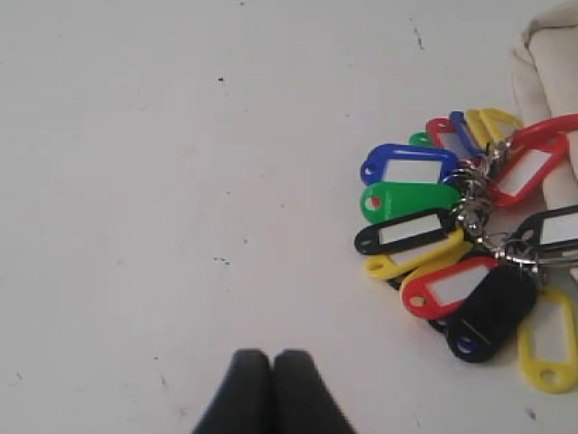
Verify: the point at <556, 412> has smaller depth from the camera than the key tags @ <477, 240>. yep
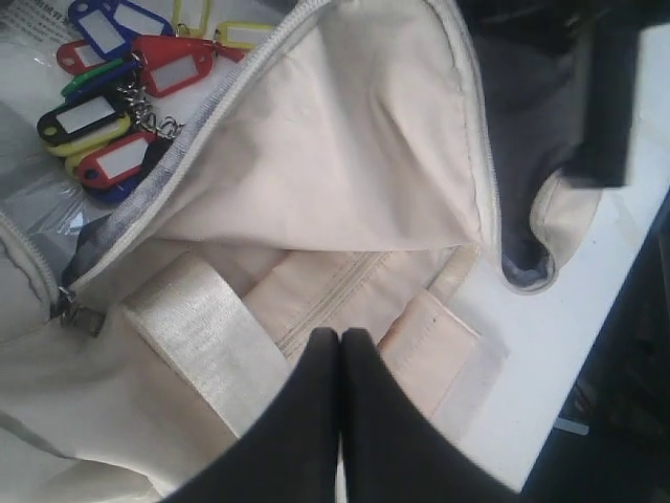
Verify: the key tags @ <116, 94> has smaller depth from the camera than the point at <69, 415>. nope
